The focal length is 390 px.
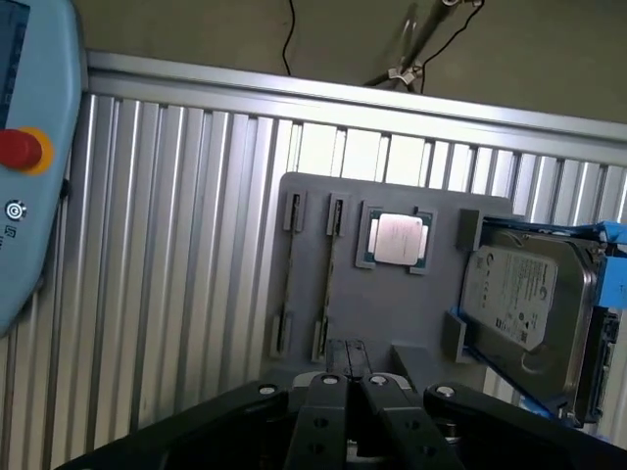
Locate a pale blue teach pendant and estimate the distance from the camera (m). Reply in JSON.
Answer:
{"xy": [29, 147], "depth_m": 0.285}

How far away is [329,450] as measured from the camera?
75mm

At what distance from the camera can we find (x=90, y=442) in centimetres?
36.5

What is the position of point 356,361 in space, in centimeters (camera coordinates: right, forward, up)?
(1.5, 13.1, -4.1)

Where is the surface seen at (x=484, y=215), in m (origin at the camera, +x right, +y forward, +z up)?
(0.138, 0.308, 0.019)

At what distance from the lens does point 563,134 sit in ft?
1.135

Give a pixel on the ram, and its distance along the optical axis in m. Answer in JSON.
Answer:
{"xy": [291, 279], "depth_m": 0.347}

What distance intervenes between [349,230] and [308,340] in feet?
0.349

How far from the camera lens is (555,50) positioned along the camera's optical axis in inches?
45.82

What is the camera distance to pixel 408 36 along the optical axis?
1.151m

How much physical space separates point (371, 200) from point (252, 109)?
13.3 cm

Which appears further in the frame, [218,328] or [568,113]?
[568,113]

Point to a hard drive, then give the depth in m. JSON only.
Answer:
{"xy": [524, 295], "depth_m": 0.249}

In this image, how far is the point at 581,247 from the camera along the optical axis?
0.208m

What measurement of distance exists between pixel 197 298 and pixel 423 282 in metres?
0.207

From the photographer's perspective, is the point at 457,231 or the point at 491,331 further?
the point at 457,231

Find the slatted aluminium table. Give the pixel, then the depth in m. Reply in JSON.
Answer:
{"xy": [168, 295], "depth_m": 0.355}

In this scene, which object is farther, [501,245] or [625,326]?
[625,326]

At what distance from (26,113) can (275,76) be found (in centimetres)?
20.0

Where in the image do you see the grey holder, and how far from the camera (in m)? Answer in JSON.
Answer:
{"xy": [392, 313], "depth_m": 0.349}

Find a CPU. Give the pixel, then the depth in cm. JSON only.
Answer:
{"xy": [397, 238], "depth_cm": 32.9}

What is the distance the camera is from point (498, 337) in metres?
0.275

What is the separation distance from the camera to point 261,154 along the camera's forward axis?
34.5 centimetres
